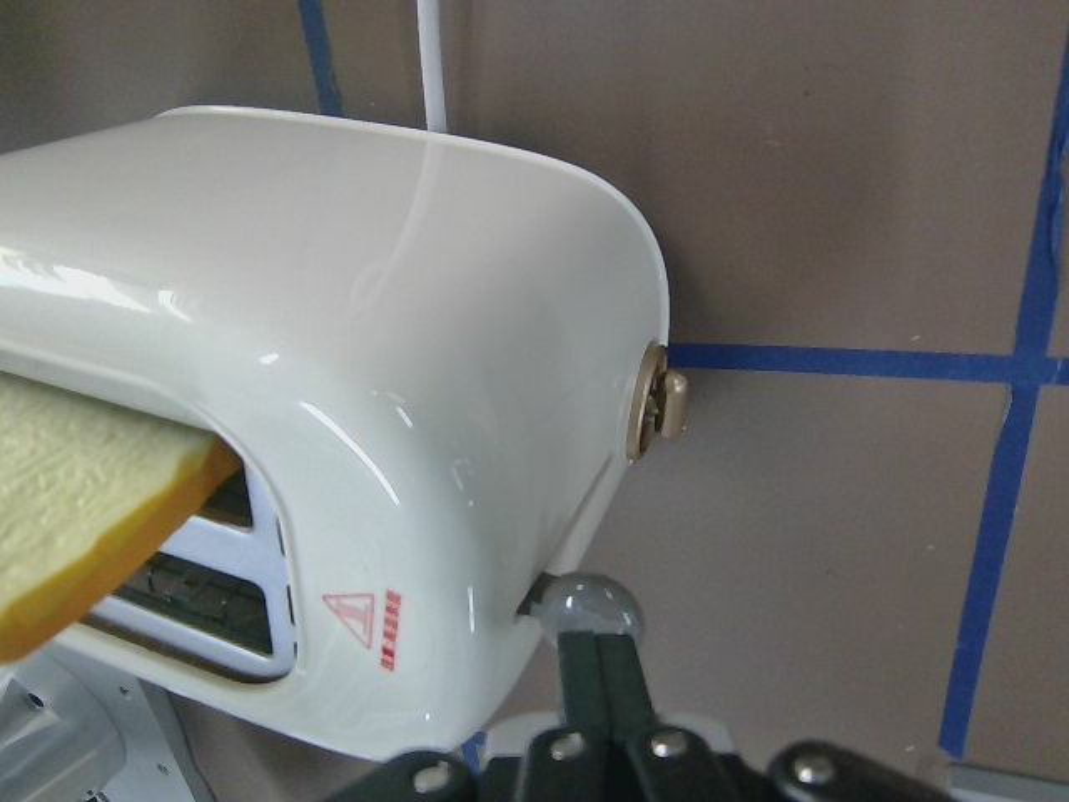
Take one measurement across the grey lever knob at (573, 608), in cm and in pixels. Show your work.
Real span ≈ 2.5 cm
Edges: (531, 608), (640, 608)
Span in pixels = 640 − 531 = 109 px
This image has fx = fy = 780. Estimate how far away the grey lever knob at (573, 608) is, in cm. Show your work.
Distance from the camera = focal length × real span / span in pixels = 780 × 2.5 / 109 = 17.9 cm
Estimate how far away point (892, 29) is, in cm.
22.4
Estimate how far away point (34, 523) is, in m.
0.157
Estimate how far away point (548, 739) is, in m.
0.115
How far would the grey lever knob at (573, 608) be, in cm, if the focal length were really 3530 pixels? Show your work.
Distance from the camera = focal length × real span / span in pixels = 3530 × 2.5 / 109 = 81.0 cm
